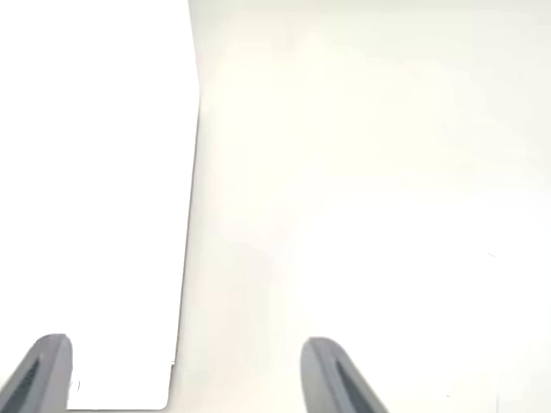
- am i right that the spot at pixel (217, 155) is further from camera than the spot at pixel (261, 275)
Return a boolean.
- true
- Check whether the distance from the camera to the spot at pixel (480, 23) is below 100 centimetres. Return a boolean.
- true
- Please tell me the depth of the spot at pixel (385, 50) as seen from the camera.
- 78.0 centimetres
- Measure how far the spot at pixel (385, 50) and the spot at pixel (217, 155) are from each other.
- 28.1 centimetres
